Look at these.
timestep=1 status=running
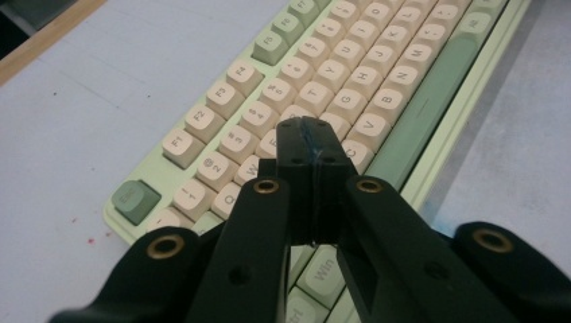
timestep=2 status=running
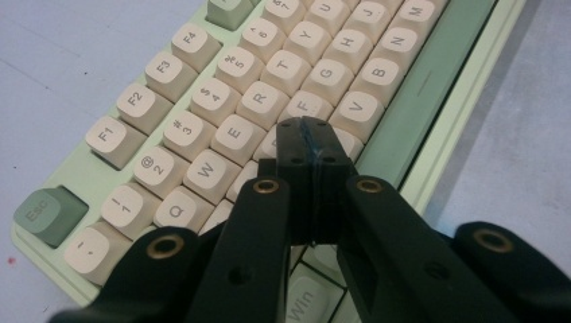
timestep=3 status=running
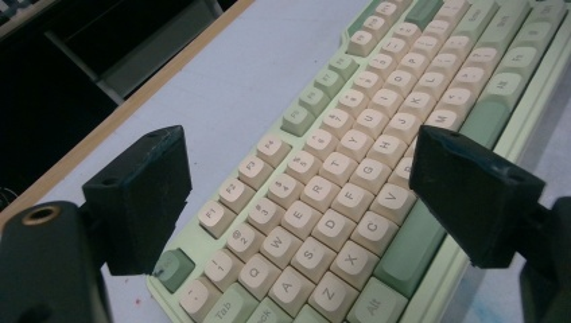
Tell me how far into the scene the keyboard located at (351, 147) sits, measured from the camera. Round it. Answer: 7in.
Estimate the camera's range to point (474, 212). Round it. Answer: 3in.
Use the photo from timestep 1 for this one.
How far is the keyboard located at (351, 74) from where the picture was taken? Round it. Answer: 7in.
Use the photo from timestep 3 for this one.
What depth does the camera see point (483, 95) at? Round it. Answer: 7in.
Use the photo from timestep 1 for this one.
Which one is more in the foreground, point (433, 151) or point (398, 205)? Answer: Point (398, 205).
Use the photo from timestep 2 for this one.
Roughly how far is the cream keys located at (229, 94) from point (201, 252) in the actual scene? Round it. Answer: 3in.
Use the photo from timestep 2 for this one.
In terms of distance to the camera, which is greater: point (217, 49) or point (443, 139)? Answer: Point (217, 49).
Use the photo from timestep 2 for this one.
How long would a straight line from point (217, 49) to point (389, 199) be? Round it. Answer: 4in.
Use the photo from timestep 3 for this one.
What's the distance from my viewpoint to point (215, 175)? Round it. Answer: 10in.
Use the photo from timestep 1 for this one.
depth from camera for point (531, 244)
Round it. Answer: 5in.
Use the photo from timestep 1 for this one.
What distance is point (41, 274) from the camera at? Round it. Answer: 7in.
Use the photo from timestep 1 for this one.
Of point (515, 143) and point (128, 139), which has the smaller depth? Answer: Point (515, 143).
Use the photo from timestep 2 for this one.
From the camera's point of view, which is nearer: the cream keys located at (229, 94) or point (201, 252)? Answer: Point (201, 252).
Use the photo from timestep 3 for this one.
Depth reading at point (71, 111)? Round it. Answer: 57in.
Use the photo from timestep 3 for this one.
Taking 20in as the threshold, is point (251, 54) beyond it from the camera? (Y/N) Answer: N.
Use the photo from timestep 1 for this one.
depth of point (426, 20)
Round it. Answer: 7in.
